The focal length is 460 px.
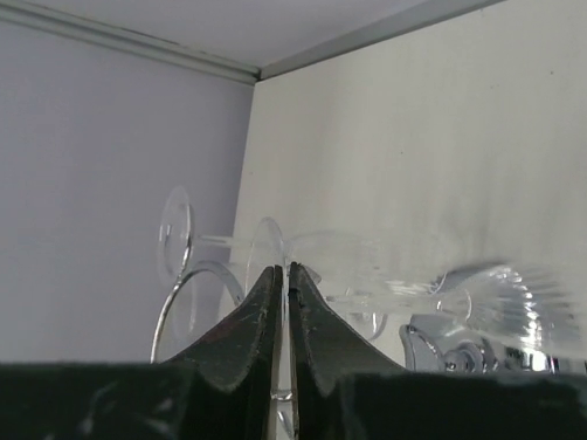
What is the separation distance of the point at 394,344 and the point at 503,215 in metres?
0.164

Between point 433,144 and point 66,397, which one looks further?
point 433,144

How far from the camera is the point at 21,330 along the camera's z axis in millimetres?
744

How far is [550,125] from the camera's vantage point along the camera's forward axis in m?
0.322

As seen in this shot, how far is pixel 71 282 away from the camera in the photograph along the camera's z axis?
77.1 cm

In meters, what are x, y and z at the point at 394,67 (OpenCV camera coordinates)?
(0.108, -0.162, 0.482)

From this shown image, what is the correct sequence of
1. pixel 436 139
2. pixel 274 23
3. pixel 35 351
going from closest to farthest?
pixel 436 139
pixel 274 23
pixel 35 351

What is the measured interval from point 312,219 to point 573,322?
1.138 ft

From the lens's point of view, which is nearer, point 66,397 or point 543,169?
point 66,397

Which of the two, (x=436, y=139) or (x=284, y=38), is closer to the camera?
(x=436, y=139)

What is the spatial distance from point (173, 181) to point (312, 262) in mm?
373

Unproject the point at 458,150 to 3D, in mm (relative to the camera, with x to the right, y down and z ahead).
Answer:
(143, -60, 393)

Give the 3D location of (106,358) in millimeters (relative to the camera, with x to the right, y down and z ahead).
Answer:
(-330, 245, 813)

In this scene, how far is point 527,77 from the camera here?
342 mm

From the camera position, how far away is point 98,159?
2.513ft

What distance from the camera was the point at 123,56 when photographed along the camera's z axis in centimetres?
76.3

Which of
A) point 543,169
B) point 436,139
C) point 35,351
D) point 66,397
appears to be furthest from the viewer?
point 35,351

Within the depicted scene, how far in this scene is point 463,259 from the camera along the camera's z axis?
1.236 feet

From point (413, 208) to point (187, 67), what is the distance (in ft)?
1.776

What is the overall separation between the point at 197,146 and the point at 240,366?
80.3 centimetres

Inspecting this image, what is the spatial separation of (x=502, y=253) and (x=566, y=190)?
6.6 centimetres

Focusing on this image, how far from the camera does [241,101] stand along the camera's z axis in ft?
2.854

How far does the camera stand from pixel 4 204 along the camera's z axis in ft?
2.332
